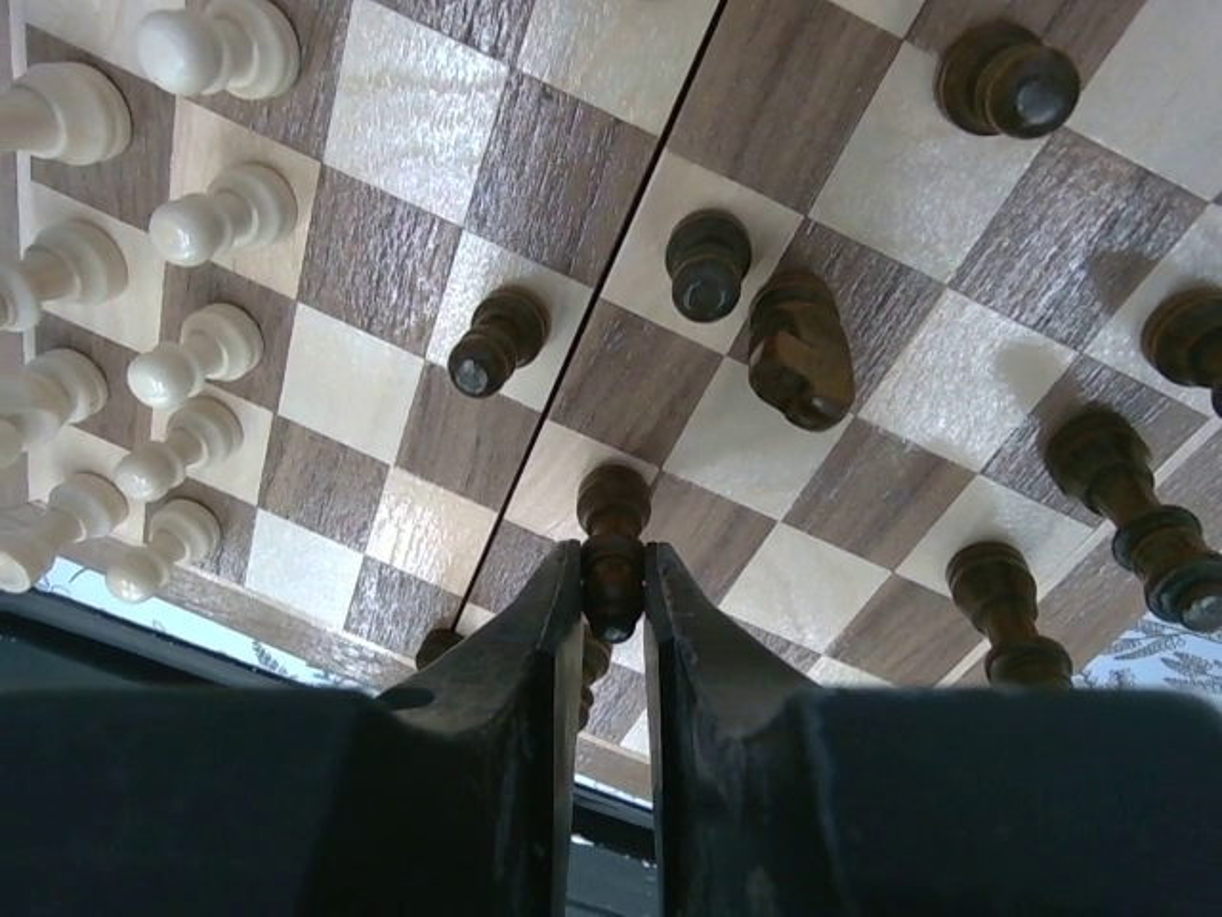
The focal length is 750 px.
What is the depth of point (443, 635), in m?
0.203
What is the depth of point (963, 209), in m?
0.130
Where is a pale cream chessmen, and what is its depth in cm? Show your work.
Position in the image: (218, 348)
Endpoints: (130, 388), (256, 325)
Span in the image = sqrt((256 - 130)^2 + (388 - 325)^2) = 141 px
Real span: about 2.8 cm
Distance = focal length * real span / span in the image = 750 * 2.8 / 141 = 14.9 cm
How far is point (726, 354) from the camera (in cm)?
15.1
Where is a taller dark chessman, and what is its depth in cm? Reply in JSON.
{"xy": [1096, 457], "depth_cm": 14.0}
